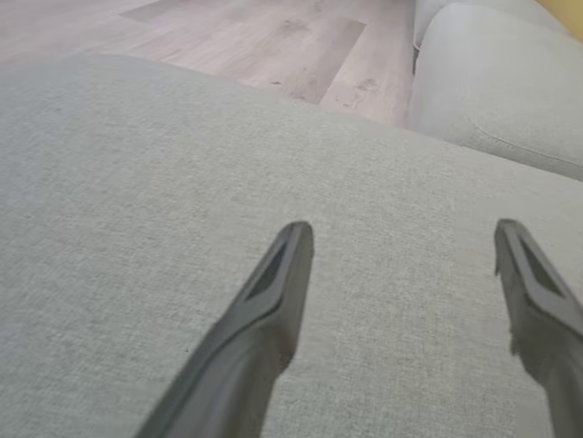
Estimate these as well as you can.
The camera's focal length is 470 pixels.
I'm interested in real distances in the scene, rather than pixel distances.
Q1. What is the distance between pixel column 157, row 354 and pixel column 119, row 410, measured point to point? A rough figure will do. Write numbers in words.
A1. twenty-seven millimetres

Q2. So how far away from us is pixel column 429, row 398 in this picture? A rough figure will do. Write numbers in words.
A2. two hundred eighteen millimetres

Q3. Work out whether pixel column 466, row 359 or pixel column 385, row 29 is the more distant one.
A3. pixel column 385, row 29

